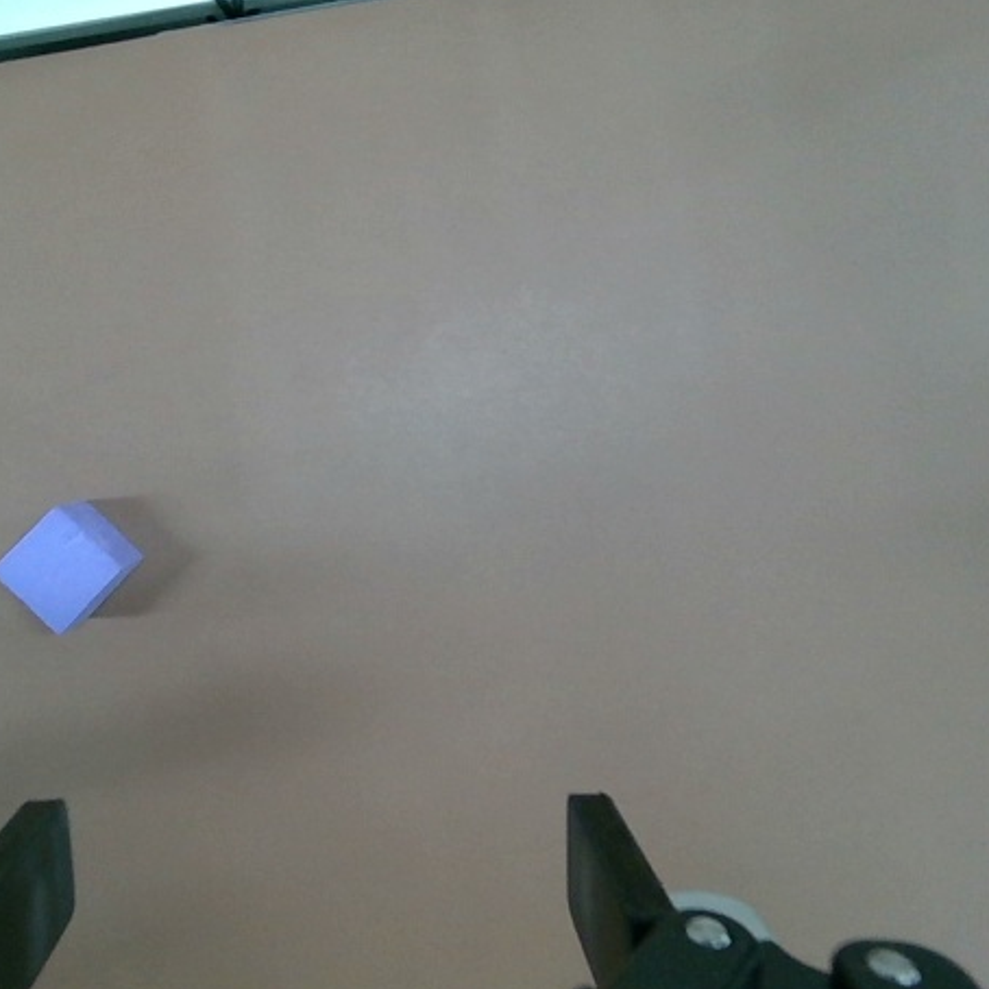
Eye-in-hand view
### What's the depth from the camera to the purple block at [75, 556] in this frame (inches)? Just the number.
20.8

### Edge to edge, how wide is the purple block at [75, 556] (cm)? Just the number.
7.3

